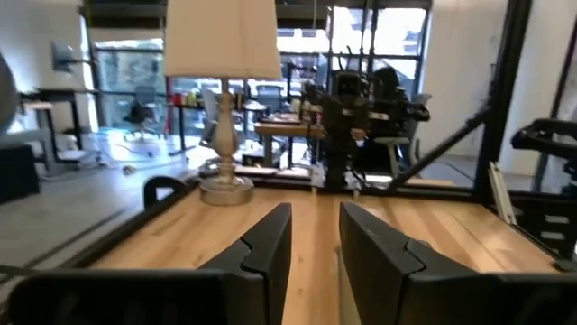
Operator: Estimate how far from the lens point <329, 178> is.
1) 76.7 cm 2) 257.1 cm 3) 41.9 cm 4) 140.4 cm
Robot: 1)
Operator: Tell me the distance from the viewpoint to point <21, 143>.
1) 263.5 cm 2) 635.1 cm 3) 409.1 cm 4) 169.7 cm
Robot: 1)
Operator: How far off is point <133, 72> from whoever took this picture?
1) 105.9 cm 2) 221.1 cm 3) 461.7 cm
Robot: 3)
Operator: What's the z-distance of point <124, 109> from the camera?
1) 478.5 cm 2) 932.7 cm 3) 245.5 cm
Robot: 1)
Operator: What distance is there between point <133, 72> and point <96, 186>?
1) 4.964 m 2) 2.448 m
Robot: 2)
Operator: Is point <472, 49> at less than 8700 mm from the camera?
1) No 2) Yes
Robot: 2)
